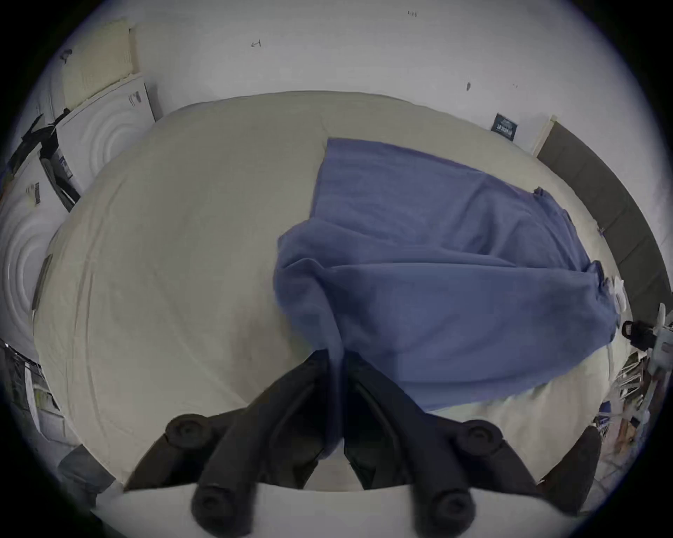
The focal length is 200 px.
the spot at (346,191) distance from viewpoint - 20.3 centimeters.
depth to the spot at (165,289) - 13.2 centimeters.
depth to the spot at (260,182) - 20.3 centimeters.
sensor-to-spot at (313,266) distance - 15.2 centimeters.
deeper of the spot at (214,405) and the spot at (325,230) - The spot at (325,230).
